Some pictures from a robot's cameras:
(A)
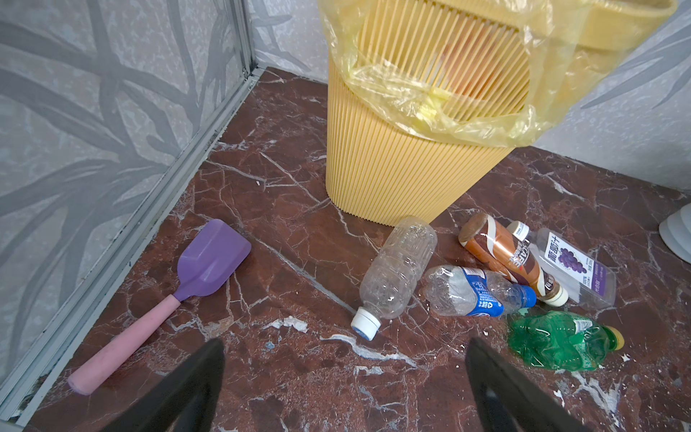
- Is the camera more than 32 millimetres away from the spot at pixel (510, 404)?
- Yes.
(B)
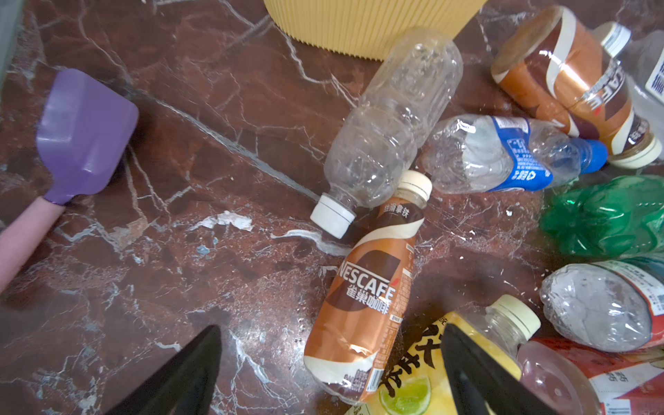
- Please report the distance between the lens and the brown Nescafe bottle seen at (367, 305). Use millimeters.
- 159 millimetres.
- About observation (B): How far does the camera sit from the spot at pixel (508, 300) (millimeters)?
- 189 millimetres.
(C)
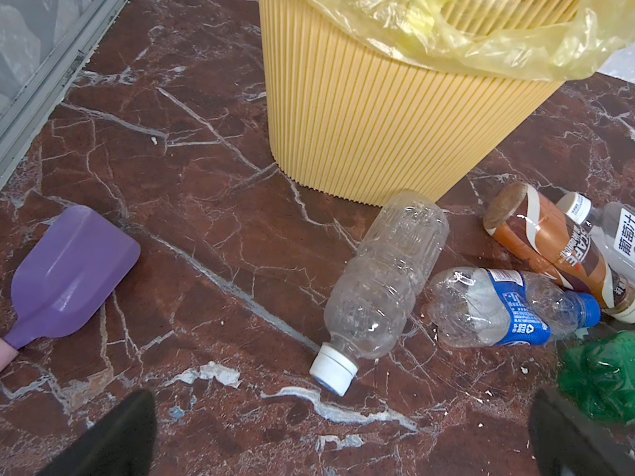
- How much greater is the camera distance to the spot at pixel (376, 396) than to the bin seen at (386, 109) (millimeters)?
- 80 millimetres.
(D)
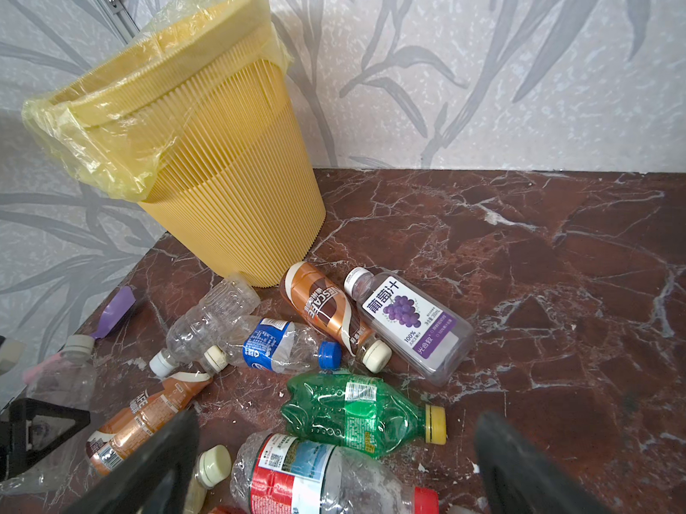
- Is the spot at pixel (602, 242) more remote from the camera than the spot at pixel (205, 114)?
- Yes.
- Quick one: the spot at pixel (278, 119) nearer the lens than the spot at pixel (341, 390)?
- No.
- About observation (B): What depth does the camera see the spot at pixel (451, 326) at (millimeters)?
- 89 millimetres.
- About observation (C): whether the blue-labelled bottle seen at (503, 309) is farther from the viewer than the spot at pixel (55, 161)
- No.
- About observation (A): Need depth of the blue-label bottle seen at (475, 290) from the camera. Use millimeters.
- 316 millimetres.
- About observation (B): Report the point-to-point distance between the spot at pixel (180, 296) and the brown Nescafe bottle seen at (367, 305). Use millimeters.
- 165 millimetres.
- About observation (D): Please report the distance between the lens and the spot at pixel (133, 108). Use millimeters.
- 243 millimetres.
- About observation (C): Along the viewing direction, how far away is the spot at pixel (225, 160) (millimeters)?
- 375 millimetres.
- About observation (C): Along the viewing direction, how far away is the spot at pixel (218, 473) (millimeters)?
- 288 millimetres.
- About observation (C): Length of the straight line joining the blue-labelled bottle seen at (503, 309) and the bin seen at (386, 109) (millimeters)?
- 182 millimetres.
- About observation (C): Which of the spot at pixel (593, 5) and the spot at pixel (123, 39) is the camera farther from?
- The spot at pixel (123, 39).
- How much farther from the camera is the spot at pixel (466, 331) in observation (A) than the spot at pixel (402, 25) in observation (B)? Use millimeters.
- 157 millimetres.
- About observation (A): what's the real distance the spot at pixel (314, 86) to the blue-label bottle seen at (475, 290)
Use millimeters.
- 485 millimetres.
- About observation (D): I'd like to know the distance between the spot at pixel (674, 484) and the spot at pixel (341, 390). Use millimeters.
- 261 millimetres.
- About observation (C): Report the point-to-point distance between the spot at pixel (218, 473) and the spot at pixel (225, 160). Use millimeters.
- 245 millimetres.
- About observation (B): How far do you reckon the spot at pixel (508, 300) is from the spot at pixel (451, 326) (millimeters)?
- 144 millimetres.
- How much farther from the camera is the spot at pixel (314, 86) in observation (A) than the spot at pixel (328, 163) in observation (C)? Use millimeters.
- 213 millimetres.
